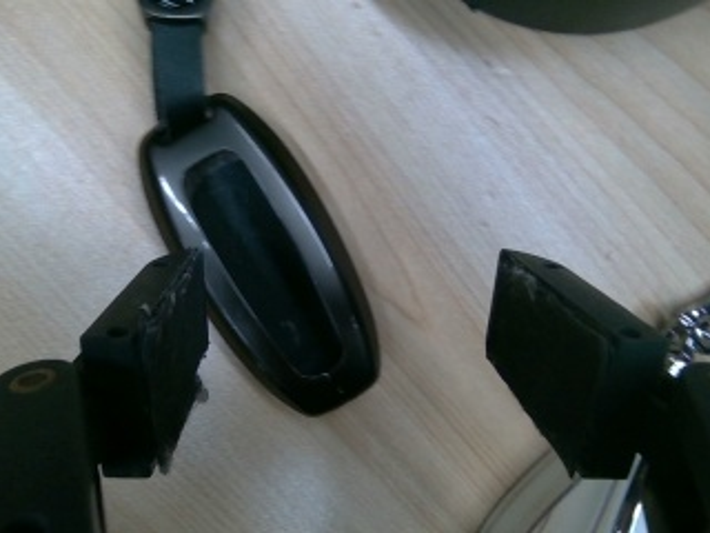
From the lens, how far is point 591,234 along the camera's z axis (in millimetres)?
152

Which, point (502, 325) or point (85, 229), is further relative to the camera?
point (85, 229)

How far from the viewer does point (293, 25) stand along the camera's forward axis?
13.1 centimetres

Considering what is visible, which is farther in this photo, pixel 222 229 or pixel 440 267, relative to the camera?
pixel 440 267

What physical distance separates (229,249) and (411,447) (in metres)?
0.08

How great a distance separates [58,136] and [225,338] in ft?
0.23

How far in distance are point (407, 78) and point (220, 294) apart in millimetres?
79

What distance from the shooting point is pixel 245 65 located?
0.13 m

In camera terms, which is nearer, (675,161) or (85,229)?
(85,229)

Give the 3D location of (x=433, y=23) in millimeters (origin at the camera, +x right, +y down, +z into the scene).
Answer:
(22, -68, 137)

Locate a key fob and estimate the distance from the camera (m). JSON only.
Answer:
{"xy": [258, 252], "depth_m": 0.123}

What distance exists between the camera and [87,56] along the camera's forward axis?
12.3cm

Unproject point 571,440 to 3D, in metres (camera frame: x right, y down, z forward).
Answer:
(0.034, 0.027, 0.079)

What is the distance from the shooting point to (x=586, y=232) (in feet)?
0.50

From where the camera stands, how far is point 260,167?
0.12 m

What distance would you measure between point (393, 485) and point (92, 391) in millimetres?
111

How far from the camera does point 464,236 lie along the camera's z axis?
0.478 ft

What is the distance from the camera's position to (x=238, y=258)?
0.12m
